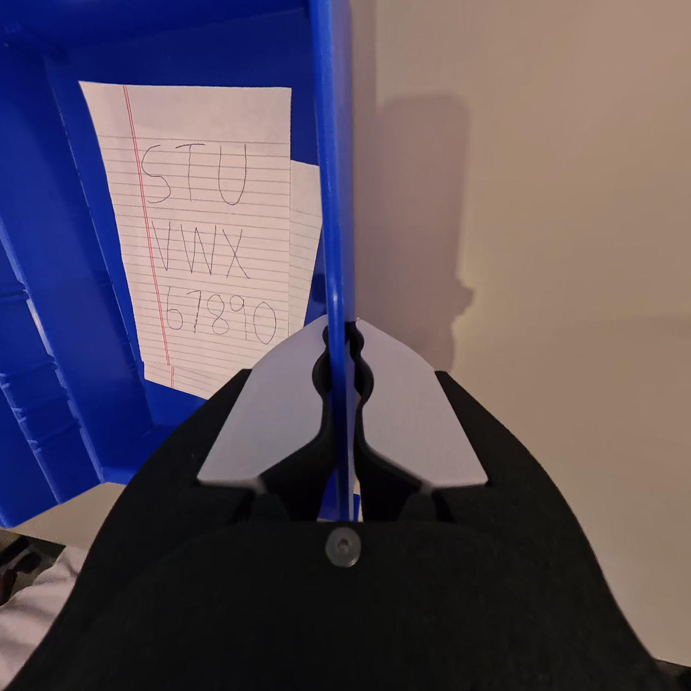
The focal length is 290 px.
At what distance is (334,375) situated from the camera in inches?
4.18

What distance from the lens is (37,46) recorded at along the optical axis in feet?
0.51

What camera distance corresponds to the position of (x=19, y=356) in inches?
6.63

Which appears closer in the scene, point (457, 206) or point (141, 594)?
point (141, 594)

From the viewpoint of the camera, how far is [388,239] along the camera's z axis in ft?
0.56

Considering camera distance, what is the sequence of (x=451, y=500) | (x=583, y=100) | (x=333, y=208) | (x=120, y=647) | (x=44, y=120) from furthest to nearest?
(x=44, y=120), (x=583, y=100), (x=333, y=208), (x=451, y=500), (x=120, y=647)

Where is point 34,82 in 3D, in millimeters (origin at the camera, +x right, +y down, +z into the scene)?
(-171, -144, 159)

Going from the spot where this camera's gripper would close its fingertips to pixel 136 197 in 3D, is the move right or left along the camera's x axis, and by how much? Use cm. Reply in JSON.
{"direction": "left", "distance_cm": 13.2}

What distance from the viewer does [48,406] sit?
7.21 inches

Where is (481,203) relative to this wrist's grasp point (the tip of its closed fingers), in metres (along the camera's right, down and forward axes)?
(0.074, -0.066, 0.014)

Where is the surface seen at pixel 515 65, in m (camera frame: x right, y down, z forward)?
(0.079, -0.130, 0.135)

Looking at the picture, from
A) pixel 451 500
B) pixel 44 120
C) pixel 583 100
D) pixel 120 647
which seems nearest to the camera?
pixel 120 647

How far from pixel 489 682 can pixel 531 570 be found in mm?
17

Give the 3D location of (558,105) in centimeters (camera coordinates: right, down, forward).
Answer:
(10.0, -11.3, 13.7)

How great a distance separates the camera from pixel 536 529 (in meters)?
0.06

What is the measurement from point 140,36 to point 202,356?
0.18 metres

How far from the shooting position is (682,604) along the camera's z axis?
8.56 inches

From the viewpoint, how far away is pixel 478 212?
0.518 ft

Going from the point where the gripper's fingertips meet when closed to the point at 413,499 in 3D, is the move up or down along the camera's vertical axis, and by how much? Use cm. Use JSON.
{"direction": "down", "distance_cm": 4.2}

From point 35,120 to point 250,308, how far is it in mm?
152

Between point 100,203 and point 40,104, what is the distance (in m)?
0.05

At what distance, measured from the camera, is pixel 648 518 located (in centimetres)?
19.9

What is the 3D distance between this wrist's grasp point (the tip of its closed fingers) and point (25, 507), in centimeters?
22.8

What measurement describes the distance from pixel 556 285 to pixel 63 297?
299mm

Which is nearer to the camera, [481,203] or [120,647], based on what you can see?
[120,647]

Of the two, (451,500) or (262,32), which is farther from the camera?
(262,32)

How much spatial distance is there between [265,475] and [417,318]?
144 mm
